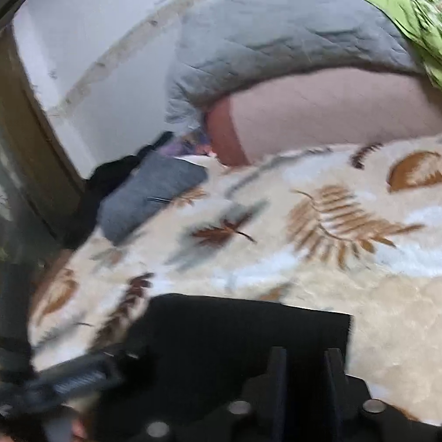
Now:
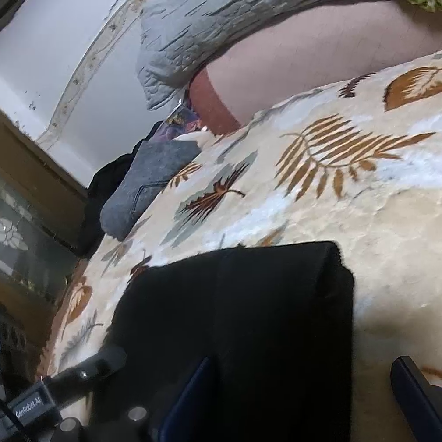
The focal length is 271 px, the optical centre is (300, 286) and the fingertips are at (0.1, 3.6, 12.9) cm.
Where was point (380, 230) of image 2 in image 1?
[370, 303]
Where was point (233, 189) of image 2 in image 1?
[242, 232]
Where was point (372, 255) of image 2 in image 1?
[362, 322]
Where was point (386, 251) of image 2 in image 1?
[373, 321]
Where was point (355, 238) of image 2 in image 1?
[351, 306]
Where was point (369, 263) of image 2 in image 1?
[360, 327]
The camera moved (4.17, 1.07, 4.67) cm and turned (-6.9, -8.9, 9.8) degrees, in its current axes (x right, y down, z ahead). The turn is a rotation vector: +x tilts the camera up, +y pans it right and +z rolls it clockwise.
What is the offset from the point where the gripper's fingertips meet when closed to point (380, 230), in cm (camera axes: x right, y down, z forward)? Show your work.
Same point in image 1: (370, 303)
Lens distortion: small
Corrected for the turn = (370, 303) rotated by (6.9, 8.9, -9.8) degrees = (416, 254)
Shift in x = 416 − 380 = 36 px
Pixels from centre = 416 − 300 = 116 px
Depth = (focal length × move right − pixels from centre × move ahead) / shift = (271 × 4.17 − 116 × 4.67) / 36 = (1130.07 − 541.72) / 36 = 588.35 / 36 = 16.3 cm
Right of the camera ≈ 5.0 cm
Down from the camera ≈ -3.6 cm
From the fingertips = (right, down, depth) − fingertips = (5.0, -3.6, 16.3) − (0.1, 3.6, 12.9) = (4.9, -7.2, 3.4) cm
Between the fingers? no
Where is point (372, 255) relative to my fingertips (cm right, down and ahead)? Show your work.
Same point in image 1: (362, 322)
Lens distortion: small
Corrected for the turn = (362, 322) rotated by (6.9, 8.9, -9.8) degrees = (410, 275)
Shift in x = 410 − 372 = 38 px
Pixels from centre = 410 − 300 = 110 px
Depth = (focal length × move right − pixels from centre × move ahead) / shift = (271 × 4.17 − 110 × 4.67) / 38 = (1130.07 − 513.7) / 38 = 616.37 / 38 = 16.2 cm
Right of the camera = (x − centre x) × depth / focal length = (372 − 300) × 16.2 / 271 = 4.3 cm
Down from the camera = (y − centre y) × depth / focal length = (255 − 286) × 16.2 / 271 = -1.9 cm
From the fingertips = (right, down, depth) − fingertips = (4.3, -1.9, 16.2) − (0.1, 3.6, 12.9) = (4.2, -5.5, 3.3) cm
Between the fingers? no
